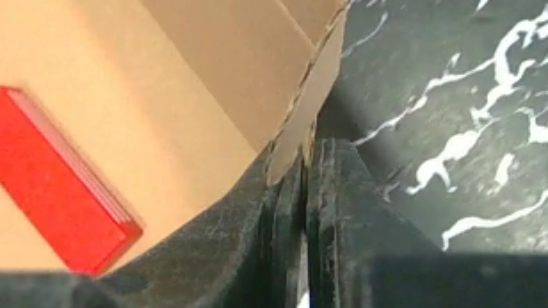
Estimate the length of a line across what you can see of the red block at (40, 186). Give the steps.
Actual size: about 3.1 cm
Endpoints: (17, 206), (77, 156)
Size in the image = sqrt((77 - 17)^2 + (206 - 156)^2) = 78 px
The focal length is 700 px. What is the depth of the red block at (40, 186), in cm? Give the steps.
Depth = focal length * actual size / size in the image = 700 * 3.1 / 78 = 27.8 cm
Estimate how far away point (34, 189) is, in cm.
28.1
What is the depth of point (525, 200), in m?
0.273
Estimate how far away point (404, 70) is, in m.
0.288
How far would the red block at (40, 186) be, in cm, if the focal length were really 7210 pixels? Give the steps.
Depth = focal length * actual size / size in the image = 7210 * 3.1 / 78 = 286.6 cm
